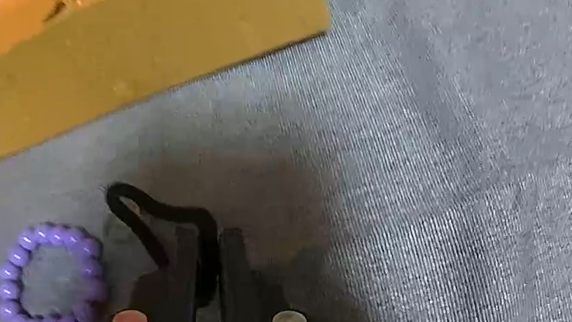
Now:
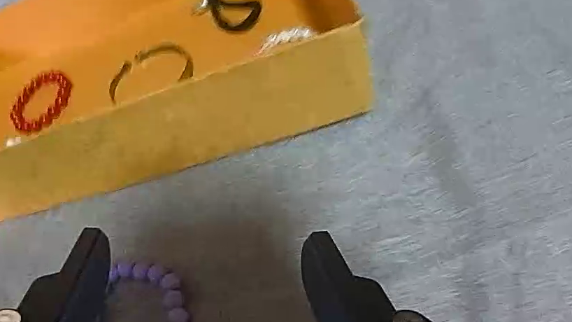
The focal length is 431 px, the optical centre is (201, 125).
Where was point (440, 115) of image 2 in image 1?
[419, 33]
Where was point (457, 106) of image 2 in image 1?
[440, 21]
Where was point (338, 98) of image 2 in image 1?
[286, 14]
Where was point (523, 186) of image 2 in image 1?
[529, 119]
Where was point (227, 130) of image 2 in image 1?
[152, 62]
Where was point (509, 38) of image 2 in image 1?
out of view
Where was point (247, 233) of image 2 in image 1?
[180, 185]
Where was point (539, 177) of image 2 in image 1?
[548, 108]
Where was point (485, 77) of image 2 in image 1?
out of view
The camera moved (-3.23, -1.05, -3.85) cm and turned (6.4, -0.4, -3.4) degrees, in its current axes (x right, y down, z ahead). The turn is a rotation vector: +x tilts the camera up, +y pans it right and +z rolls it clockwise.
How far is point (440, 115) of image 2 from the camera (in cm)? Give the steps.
Same point in image 1: (419, 33)
Lens distortion: too large to triangulate
Estimated depth ≈ 21.0 cm
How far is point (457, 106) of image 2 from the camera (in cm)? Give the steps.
Same point in image 1: (440, 21)
Lens distortion: too large to triangulate
Estimated depth ≈ 20.8 cm
